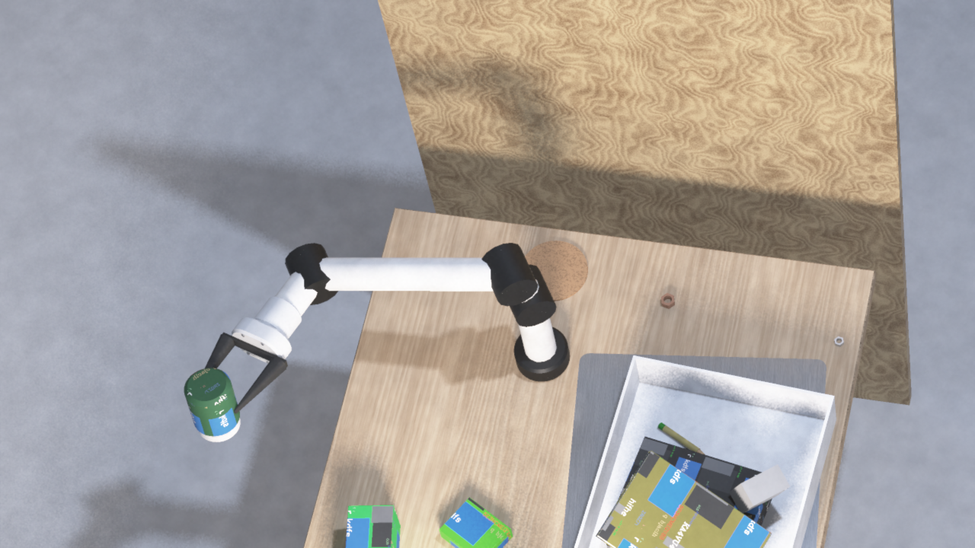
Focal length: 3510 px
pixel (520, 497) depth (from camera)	16.8 feet
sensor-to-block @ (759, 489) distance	16.2 feet
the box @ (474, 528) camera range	16.6 feet
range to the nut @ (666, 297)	17.2 feet
